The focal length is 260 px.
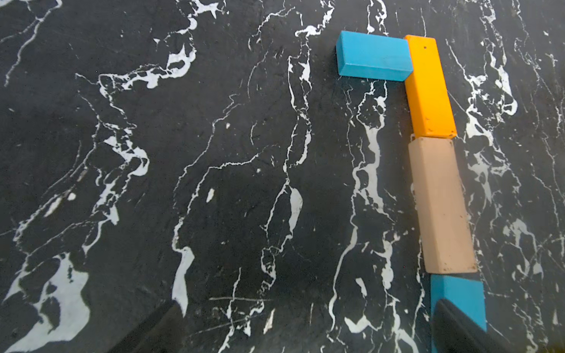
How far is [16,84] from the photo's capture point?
0.170m

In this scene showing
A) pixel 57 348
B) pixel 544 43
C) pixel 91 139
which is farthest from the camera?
pixel 544 43

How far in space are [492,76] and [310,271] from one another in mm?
243

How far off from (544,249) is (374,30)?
22.0 cm

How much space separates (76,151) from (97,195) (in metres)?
0.029

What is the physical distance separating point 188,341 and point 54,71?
174 millimetres

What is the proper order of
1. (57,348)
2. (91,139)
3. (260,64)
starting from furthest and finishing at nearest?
(260,64) → (91,139) → (57,348)

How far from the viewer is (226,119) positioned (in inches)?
7.13

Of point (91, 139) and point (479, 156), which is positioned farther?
point (479, 156)

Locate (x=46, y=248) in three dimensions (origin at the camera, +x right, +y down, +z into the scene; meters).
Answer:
(-0.123, 0.035, 0.150)

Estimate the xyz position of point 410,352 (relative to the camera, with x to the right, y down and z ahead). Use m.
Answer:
(0.080, 0.103, 0.156)

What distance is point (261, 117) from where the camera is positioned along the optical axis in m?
0.185

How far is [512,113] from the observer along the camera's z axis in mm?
217

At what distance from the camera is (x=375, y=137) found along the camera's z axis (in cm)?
19.2

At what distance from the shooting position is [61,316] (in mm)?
143

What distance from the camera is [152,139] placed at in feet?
0.563

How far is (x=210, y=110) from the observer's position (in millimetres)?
181

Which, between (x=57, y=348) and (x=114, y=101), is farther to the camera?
(x=114, y=101)

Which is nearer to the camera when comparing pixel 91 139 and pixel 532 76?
pixel 91 139

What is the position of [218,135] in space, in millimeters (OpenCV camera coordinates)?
(-42, -26, 177)

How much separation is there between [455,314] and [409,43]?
7.85 inches

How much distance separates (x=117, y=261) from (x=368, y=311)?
14.9cm

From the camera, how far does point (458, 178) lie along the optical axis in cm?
17.5
